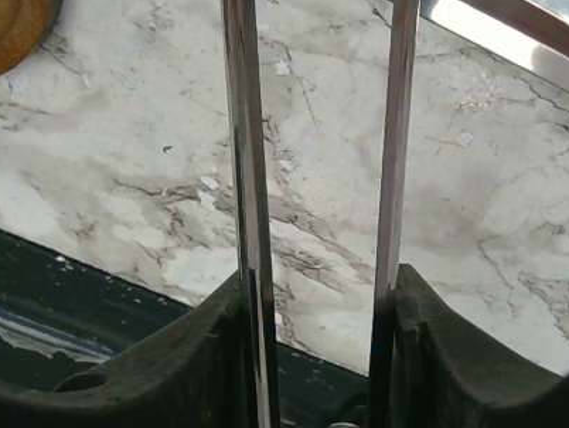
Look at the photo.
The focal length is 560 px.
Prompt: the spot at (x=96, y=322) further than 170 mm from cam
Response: Yes.

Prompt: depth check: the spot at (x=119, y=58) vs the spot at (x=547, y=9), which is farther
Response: The spot at (x=119, y=58).

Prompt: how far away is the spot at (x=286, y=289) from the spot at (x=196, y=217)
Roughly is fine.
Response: 63 mm.

